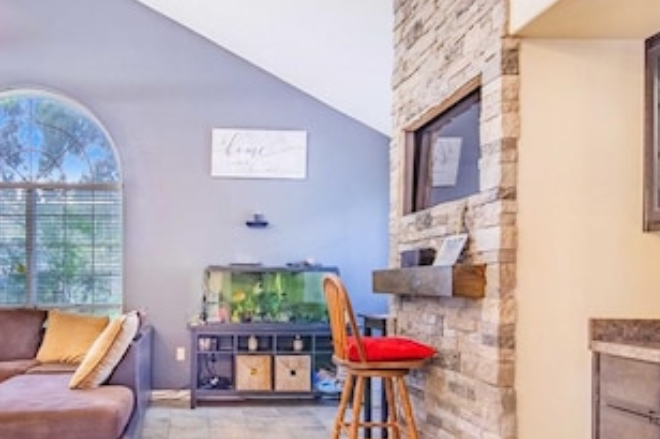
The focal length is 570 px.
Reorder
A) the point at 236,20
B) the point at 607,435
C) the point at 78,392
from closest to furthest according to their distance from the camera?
the point at 607,435
the point at 78,392
the point at 236,20

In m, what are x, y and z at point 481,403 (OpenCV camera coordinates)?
(0.61, 0.78, 2.46)

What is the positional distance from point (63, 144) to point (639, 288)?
4.65 metres

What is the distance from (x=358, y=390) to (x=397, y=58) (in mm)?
2036

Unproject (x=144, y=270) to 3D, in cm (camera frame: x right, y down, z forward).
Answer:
(-173, 48, 509)

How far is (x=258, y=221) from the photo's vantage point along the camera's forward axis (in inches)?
209

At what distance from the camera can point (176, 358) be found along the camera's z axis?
16.6 feet

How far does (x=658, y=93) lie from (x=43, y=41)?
189 inches

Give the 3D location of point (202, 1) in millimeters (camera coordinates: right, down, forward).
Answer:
(-1080, -1750, 4851)

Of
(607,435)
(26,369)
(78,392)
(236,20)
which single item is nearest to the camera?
(607,435)

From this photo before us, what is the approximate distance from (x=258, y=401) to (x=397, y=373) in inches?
96.4

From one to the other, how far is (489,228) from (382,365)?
0.79 metres

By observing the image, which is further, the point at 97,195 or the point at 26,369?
the point at 97,195

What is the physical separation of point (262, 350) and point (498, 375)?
2905mm

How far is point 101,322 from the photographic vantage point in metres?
4.46

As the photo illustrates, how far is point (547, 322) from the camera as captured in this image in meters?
2.44

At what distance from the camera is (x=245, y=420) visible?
170 inches

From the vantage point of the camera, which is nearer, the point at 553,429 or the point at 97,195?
the point at 553,429

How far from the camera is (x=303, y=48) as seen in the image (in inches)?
190

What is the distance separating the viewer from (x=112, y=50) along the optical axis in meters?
5.30

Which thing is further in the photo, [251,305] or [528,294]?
[251,305]

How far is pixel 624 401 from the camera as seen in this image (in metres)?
2.27

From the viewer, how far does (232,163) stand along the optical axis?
5.38 metres
